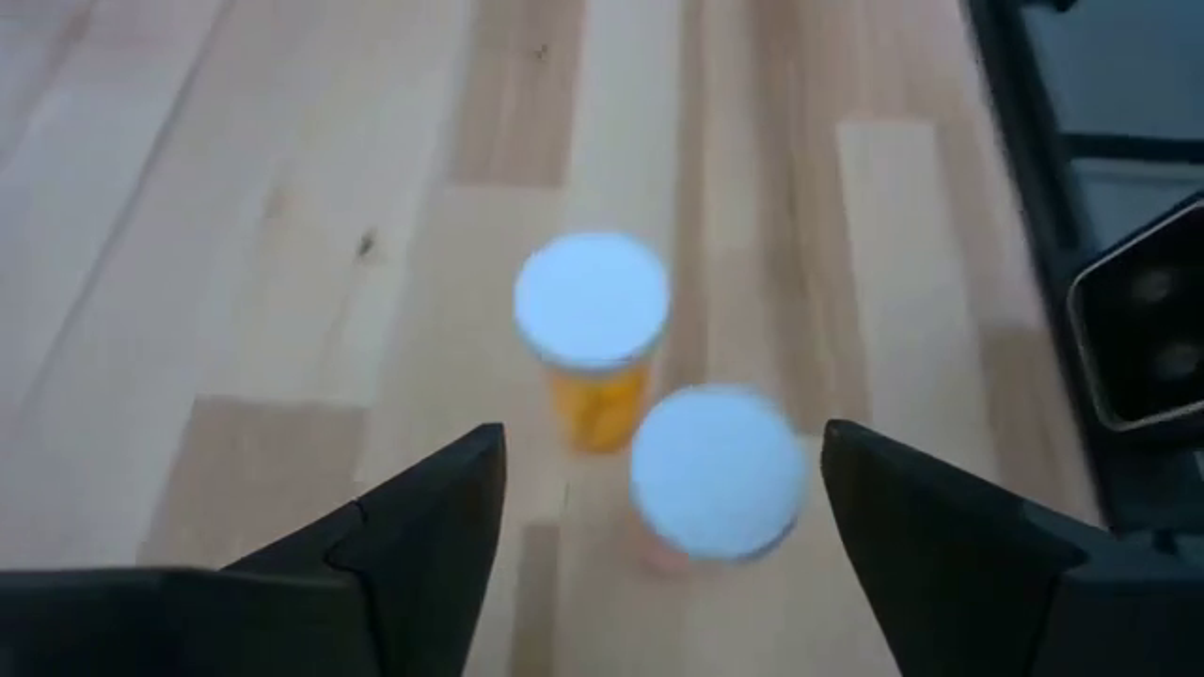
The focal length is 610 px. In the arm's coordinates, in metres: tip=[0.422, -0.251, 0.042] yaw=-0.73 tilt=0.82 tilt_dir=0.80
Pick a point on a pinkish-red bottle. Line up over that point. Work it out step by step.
Pinkish-red bottle: at (715, 469)
Going straight down, the gripper lands at: (664, 450)
Gap right in the image ≈ 0.005 m
Gap up in the image ≈ -0.007 m
Image right, in the arm's axes = (cos(yaw), sin(yaw)) = (cos(-0.73), sin(-0.73)) = (0.745, -0.667)
Image up, in the arm's axes = (-sin(yaw), cos(yaw)) = (0.667, 0.745)
Move = gap right × image right + gap up × image up = 0.005 × (0.745, -0.667) + (-0.007) × (0.667, 0.745) = (-0.001, -0.009) m
New position = tip + move = (0.422, -0.251) + (-0.001, -0.009) = (0.421, -0.260) m
Distance to move = √((-0.001)² + (-0.009)²) = 0.009 m
Already lined up (within 0.02 m)? 0.009 < 0.02, so yes
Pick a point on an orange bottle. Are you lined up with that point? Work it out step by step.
Orange bottle: at (593, 322)
Going straight down, the gripper lands at: (664, 450)
Gap right in the image ≈ -0.013 m
Gap up in the image ≈ 0.016 m
Image right, in the arm's axes = (cos(yaw), sin(yaw)) = (cos(-0.73), sin(-0.73)) = (0.745, -0.667)
Image up, in the arm's axes = (-sin(yaw), cos(yaw)) = (0.667, 0.745)
Move = gap right × image right + gap up × image up = -0.013 × (0.745, -0.667) + 0.016 × (0.667, 0.745) = (0.001, 0.021) m
New position = tip + move = (0.422, -0.251) + (0.001, 0.021) = (0.423, -0.230) m
Distance to move = √(0.001² + 0.021²) = 0.021 m
Lined up (within 0.02 m)? 0.021 ≥ 0.02, so no
